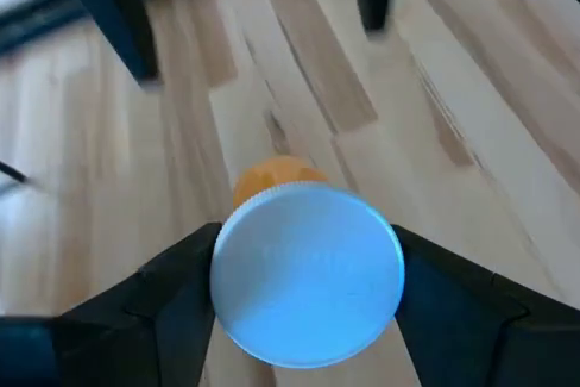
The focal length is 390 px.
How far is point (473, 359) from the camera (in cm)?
6.6
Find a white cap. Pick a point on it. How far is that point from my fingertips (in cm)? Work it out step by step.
Where the fingertips would meet: pixel (309, 243), depth ≈ 11.0 cm
White cap: pixel (306, 270), depth ≈ 8.4 cm
Ahead = object depth - fingertip depth = 8.4 - 11.0 = -2.6 cm
Right of the fingertips ≈ -0.3 cm
Down from the fingertips ≈ 0.2 cm
Total distance = sqrt(ahead^2 + right^2 + down^2) = sqrt((-2.6)^2 + (-0.3)^2 + 0.2^2) = 2.6 cm
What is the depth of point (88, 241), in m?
0.329
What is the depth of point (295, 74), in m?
0.348
